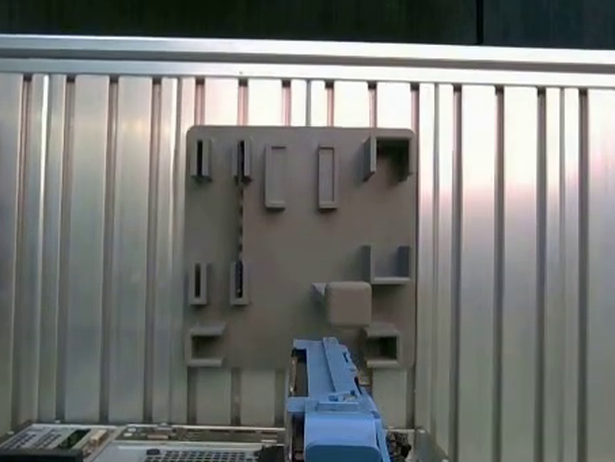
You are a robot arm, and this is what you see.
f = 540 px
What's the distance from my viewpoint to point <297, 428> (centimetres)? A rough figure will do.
Somewhere near 14 centimeters.

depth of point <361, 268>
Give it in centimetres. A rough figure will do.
Somewhere near 48 centimeters.

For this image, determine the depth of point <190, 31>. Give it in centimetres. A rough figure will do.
Close to 132 centimeters.

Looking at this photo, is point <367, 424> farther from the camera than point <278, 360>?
no

